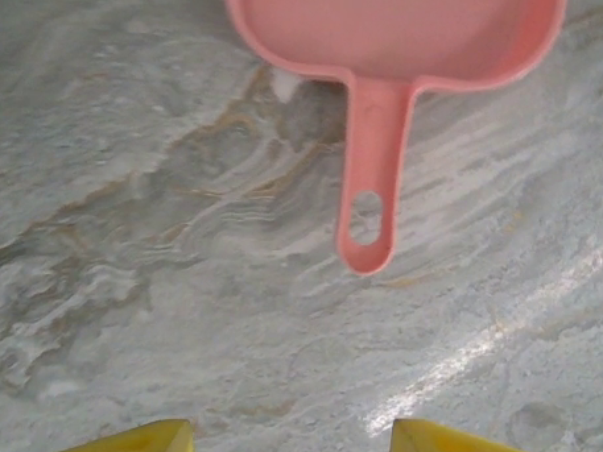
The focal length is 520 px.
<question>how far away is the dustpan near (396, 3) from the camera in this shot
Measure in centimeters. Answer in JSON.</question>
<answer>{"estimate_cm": 24.2}</answer>
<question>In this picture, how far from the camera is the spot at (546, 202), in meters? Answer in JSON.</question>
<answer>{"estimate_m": 0.253}</answer>
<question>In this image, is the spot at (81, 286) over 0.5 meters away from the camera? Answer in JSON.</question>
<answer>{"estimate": false}</answer>
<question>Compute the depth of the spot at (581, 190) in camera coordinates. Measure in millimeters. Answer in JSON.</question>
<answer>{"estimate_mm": 252}</answer>
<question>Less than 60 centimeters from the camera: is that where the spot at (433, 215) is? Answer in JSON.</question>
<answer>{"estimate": true}</answer>
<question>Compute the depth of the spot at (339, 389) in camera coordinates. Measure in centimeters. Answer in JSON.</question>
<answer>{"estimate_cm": 26.6}</answer>
